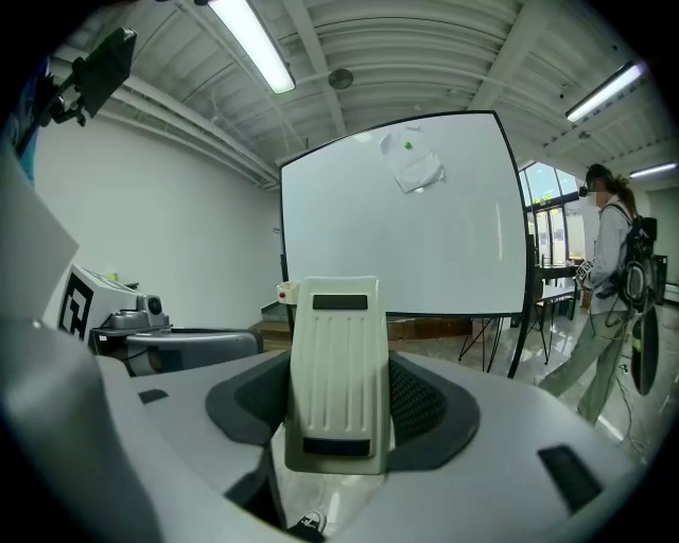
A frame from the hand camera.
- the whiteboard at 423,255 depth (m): 0.660
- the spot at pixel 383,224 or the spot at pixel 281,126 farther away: spot at pixel 281,126
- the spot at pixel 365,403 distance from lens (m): 0.082
